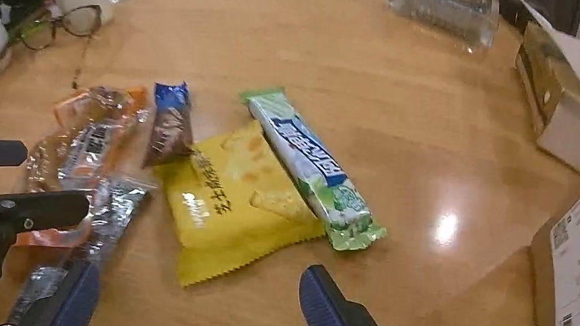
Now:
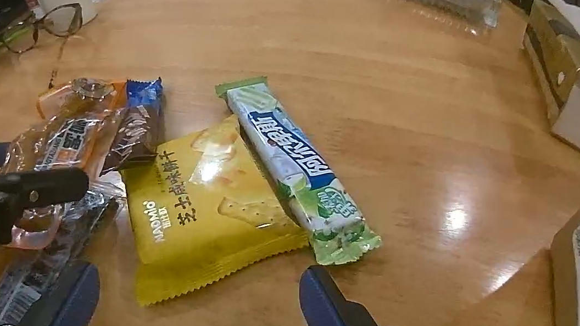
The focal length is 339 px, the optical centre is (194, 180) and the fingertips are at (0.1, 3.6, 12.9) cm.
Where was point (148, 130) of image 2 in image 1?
[183, 130]
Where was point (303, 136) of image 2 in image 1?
[319, 141]
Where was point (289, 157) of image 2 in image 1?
[307, 159]
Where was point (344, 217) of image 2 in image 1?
[355, 211]
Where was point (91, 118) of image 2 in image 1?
[111, 124]
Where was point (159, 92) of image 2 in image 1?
[185, 96]
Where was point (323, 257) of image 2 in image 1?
[338, 243]
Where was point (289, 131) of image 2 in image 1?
[307, 136]
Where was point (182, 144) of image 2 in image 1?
[213, 144]
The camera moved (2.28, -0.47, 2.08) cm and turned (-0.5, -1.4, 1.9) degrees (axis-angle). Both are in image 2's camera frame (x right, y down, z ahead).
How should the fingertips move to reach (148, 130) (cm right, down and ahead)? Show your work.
Match in image 1: (183, 130)
Lens distortion: small
Without the rotation = (183, 130) rotated by (0.5, 1.4, -1.9) degrees = (190, 127)
Parallax in x = 190 - 148 = 42 px
Pixels from centre = 190 - 194 = -4 px
Depth = (focal length × move right - pixels from centre × move ahead) / parallax = (339 × 2.28 - (-4) × 2.08) / 42 = (772.92 - (-8.32)) / 42 = 781.24 / 42 = 18.6 cm
Right of the camera = (x - centre x) × depth / focal length = (148 - 194) × 18.6 / 339 = -2.5 cm
Down from the camera = (y - centre y) × depth / focal length = (130 - 180) × 18.6 / 339 = -2.7 cm
From the fingertips = (right, down, depth) - fingertips = (-2.5, -2.7, 18.6) - (0.1, 3.6, 12.9) = (-2.6, -6.3, 5.7) cm
Is that point where the fingertips would close? no
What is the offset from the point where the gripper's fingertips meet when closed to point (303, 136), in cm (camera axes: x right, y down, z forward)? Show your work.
Match in image 1: (319, 141)
Lens distortion: too large to triangulate
Estimated depth ≈ 17.8 cm
Right of the camera ≈ 6.0 cm
Down from the camera ≈ -2.4 cm
From the fingertips = (right, down, depth) - fingertips = (6.0, -2.4, 17.8) - (0.1, 3.6, 12.9) = (5.9, -6.0, 4.9) cm
Is that point where the fingertips would close? no
